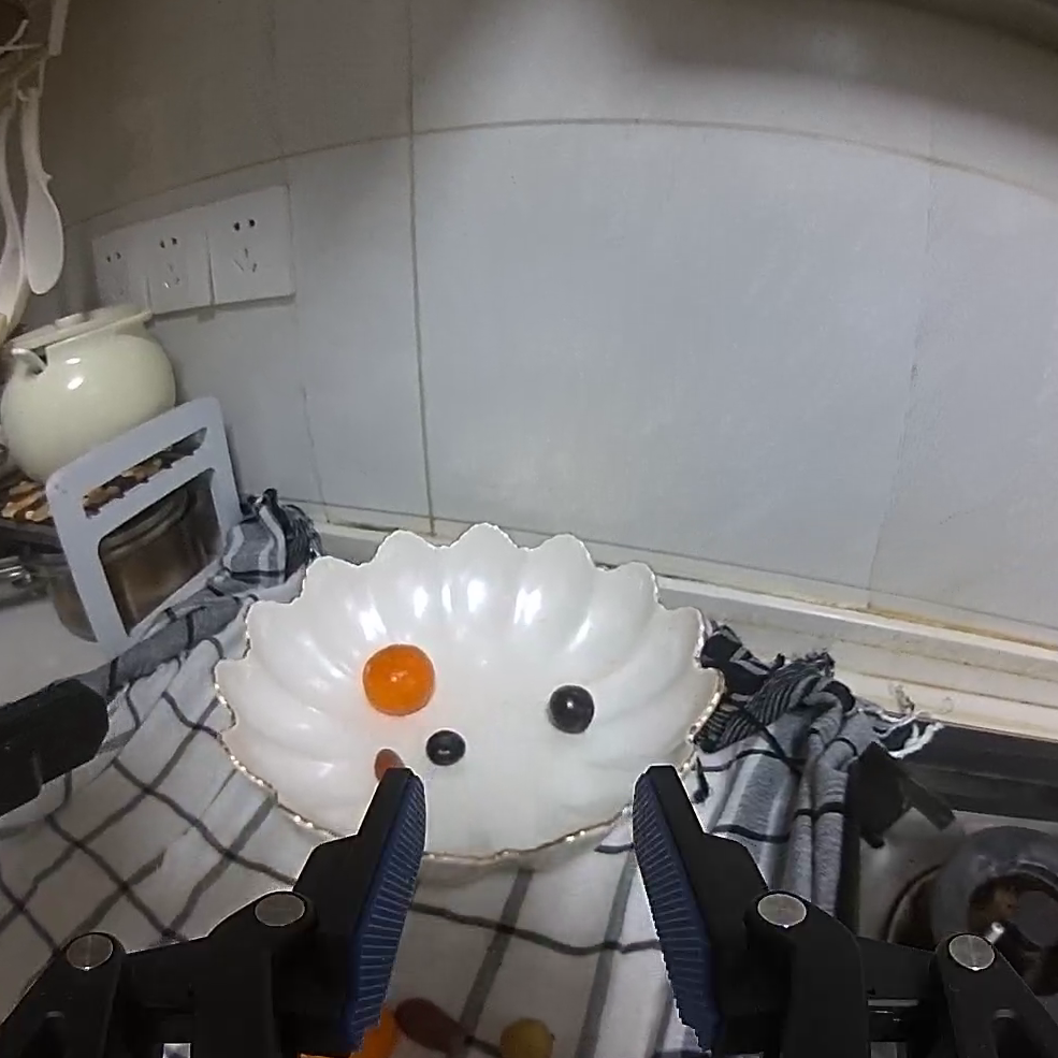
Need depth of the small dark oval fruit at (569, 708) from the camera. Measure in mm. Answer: About 386mm from the camera.
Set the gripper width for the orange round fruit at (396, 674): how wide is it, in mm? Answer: Best guess: 45mm.
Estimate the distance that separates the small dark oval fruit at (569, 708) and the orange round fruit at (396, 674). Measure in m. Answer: Just about 0.11m.
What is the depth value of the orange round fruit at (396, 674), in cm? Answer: Estimated at 39cm.
